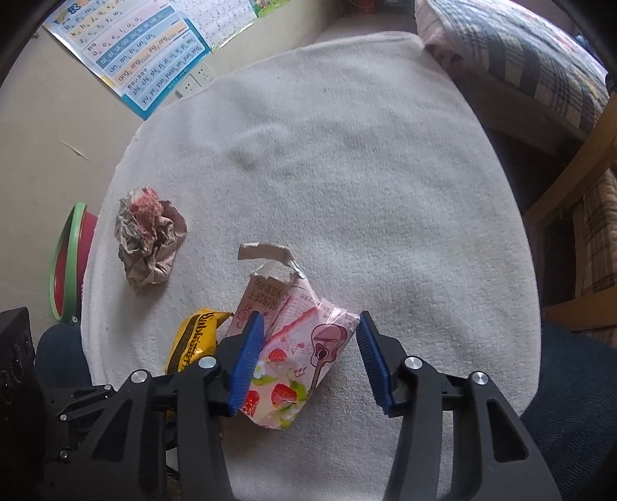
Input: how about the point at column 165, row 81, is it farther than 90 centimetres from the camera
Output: no
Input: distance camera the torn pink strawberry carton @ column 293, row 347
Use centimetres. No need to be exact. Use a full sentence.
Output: In this image, the depth of the torn pink strawberry carton @ column 293, row 347 is roughly 11 centimetres.
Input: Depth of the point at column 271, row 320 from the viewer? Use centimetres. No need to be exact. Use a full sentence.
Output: Looking through the camera, the point at column 271, row 320 is about 12 centimetres away.
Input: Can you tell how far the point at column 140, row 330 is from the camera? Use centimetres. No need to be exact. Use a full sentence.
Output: The z-distance from the camera to the point at column 140, row 330 is 18 centimetres.
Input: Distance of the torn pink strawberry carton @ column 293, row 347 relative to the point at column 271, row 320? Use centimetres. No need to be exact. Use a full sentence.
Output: distance from the point at column 271, row 320 to the torn pink strawberry carton @ column 293, row 347 is roughly 2 centimetres
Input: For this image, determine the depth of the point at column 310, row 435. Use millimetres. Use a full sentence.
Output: The point at column 310, row 435 is at a depth of 121 millimetres.
